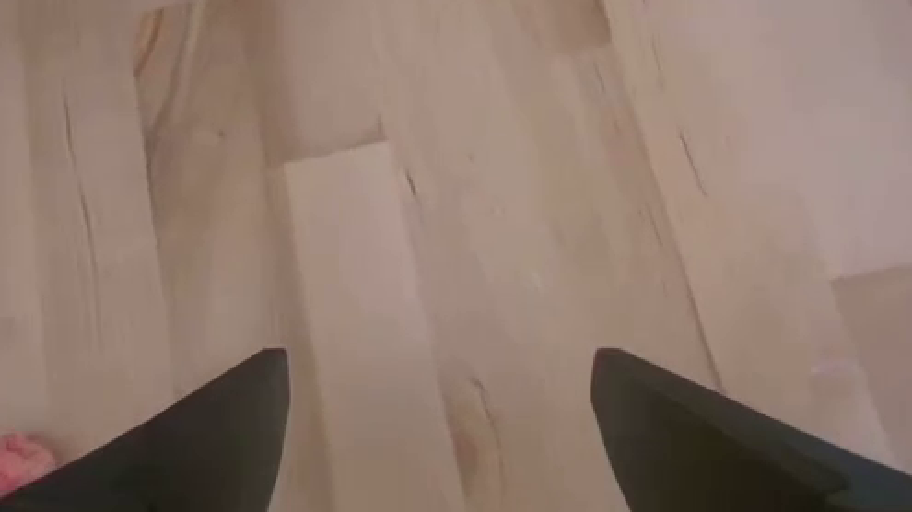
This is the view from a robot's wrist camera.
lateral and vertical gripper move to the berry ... 5.4 inches left / 2.9 inches down.
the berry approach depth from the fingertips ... 2.4 inches.
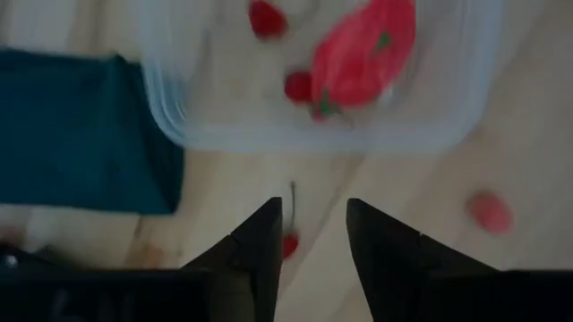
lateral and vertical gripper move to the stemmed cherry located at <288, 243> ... 0.4 inches left / 3.3 inches down.
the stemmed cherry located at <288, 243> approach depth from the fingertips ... 3.9 inches.
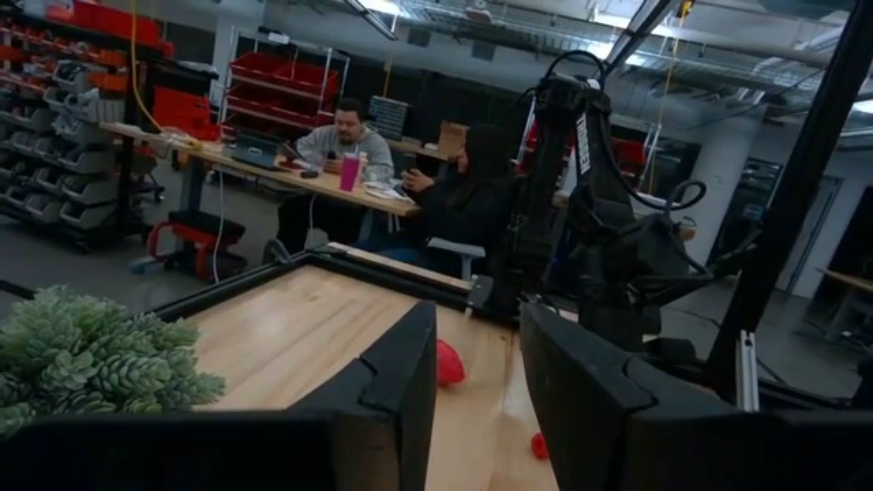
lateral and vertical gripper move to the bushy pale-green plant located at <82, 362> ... 7.4 inches left / 2.8 inches down.
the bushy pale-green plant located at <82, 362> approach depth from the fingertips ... 3.5 inches.
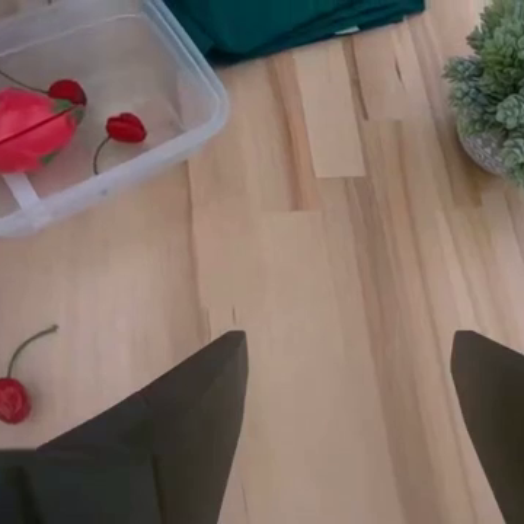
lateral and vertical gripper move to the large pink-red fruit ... 7.1 inches left / 1.4 inches up.
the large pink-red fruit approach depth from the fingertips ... 6.9 inches.
